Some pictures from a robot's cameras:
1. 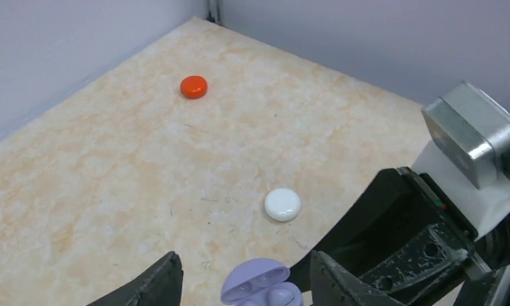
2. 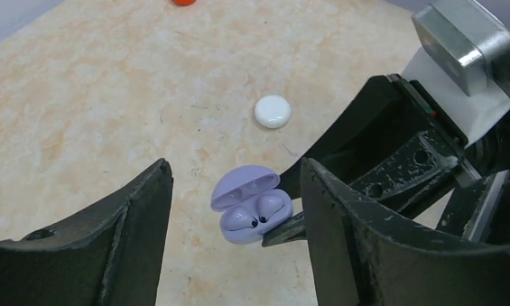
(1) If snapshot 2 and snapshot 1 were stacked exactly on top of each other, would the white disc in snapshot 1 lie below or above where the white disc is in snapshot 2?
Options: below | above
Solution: below
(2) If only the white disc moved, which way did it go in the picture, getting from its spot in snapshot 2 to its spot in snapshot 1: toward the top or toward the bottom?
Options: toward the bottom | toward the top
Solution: toward the bottom
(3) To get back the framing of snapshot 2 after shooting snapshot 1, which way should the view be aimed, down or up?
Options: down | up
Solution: down
